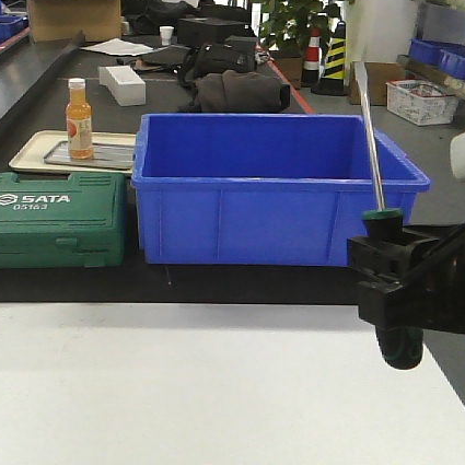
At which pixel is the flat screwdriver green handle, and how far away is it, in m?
(398, 348), 0.360 m
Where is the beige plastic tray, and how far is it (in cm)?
(30, 151), 141.2 cm
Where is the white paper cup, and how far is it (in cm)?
(165, 32), 276.8 cm
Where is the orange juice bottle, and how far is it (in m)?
(78, 113), 1.330 m
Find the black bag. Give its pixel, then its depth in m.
(237, 53), 2.148 m
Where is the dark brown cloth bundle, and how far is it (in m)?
(223, 91), 1.584 m
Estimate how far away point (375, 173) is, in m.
0.374
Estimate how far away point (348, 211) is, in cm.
89.6
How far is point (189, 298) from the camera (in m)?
0.923
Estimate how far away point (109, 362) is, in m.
0.801
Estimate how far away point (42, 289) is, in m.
0.933
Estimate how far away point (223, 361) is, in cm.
80.6
